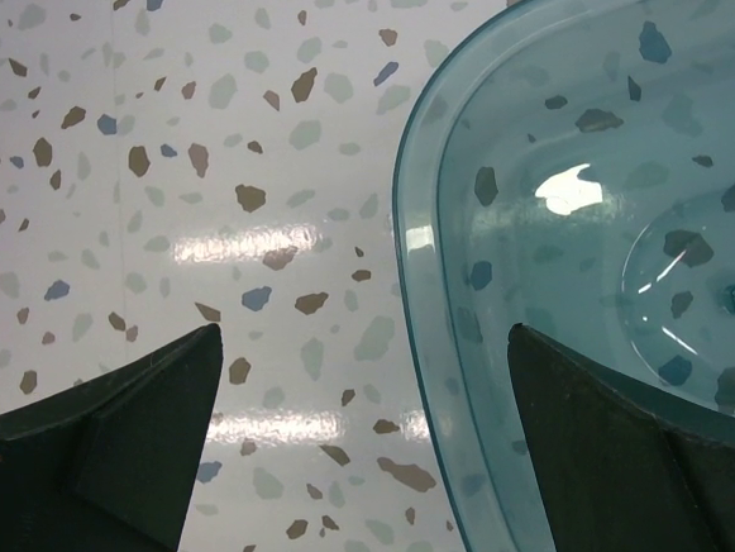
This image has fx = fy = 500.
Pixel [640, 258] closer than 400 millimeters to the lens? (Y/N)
Y
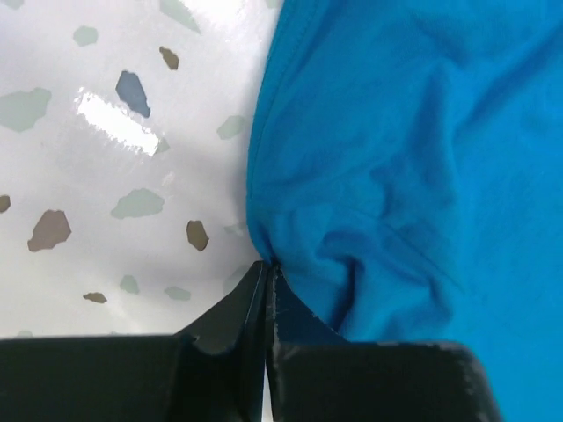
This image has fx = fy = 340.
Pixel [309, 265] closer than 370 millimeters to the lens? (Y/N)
Y
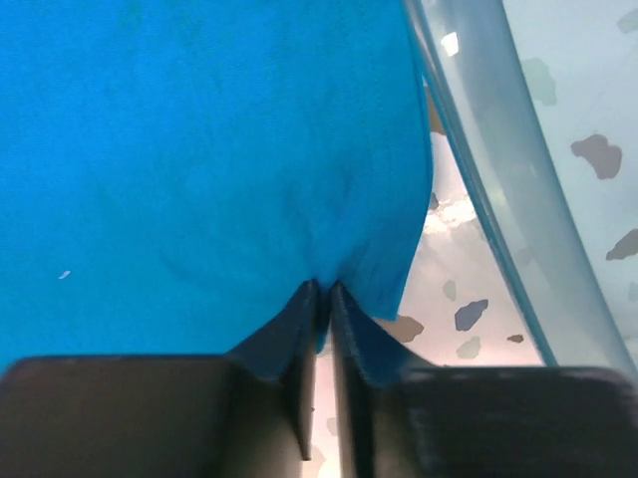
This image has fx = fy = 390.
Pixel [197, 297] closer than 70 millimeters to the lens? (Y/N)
N
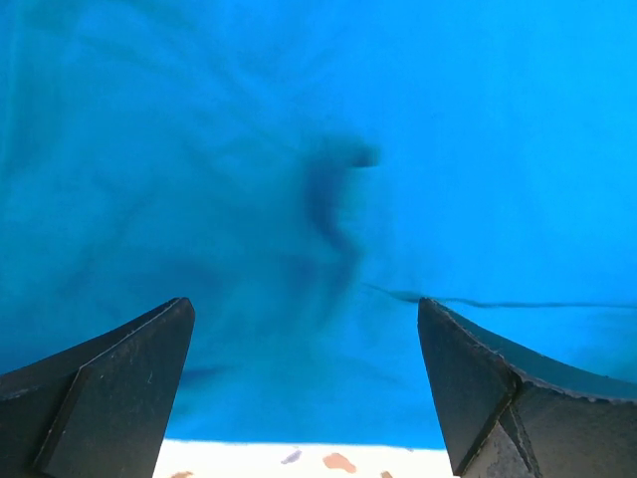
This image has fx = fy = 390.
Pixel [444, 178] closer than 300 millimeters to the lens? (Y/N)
Y
